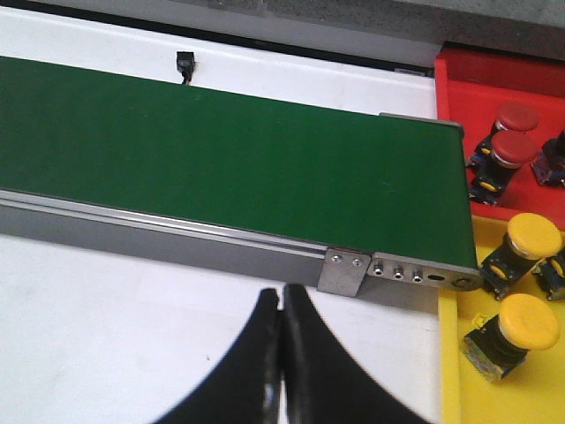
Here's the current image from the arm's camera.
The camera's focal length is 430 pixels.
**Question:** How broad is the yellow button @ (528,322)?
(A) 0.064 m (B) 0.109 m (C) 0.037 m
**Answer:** (C) 0.037 m

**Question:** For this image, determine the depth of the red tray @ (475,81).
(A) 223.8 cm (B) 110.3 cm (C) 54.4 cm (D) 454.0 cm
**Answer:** (C) 54.4 cm

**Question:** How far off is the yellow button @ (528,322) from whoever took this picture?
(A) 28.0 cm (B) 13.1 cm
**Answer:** (A) 28.0 cm

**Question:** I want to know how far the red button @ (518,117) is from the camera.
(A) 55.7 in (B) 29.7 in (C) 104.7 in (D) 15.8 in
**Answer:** (D) 15.8 in

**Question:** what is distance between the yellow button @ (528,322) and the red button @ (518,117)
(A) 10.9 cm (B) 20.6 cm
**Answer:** (B) 20.6 cm

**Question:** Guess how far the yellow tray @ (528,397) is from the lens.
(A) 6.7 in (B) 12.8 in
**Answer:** (B) 12.8 in

